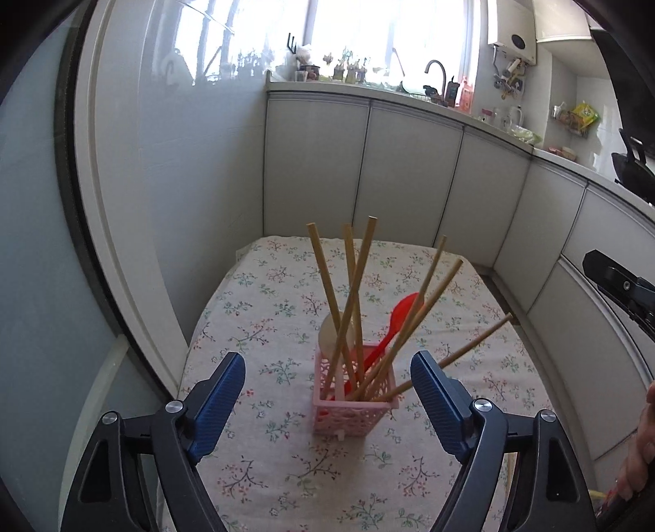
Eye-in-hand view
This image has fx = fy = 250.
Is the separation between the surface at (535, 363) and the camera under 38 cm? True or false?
False
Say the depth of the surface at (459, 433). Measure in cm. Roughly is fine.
6 cm
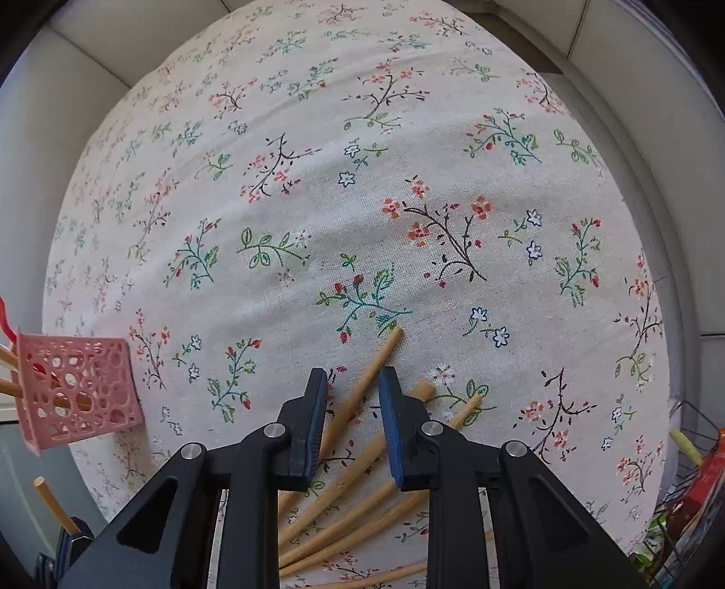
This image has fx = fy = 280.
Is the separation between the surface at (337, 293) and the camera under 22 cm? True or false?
True
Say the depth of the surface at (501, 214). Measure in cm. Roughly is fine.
12 cm
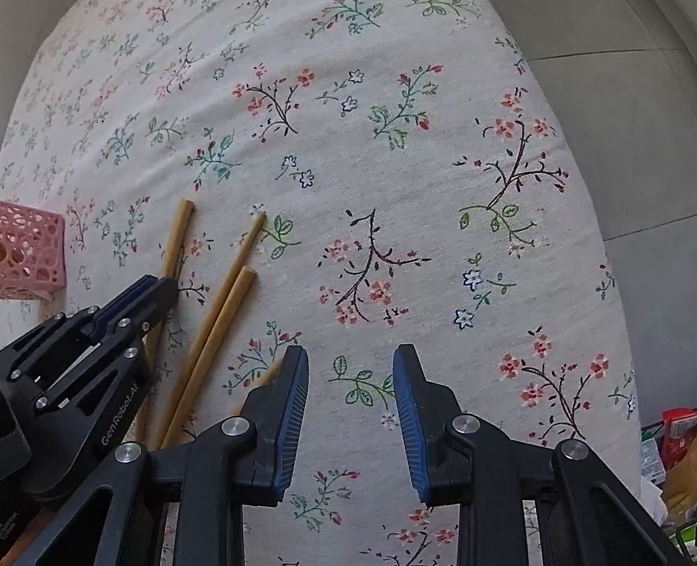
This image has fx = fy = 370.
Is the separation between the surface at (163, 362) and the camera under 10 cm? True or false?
False
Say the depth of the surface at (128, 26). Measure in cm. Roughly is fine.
26 cm
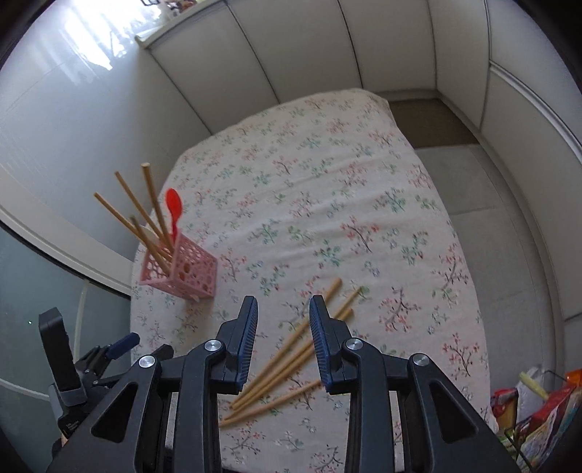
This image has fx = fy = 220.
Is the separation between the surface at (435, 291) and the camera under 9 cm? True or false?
False
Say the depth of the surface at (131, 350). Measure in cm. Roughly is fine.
35 cm
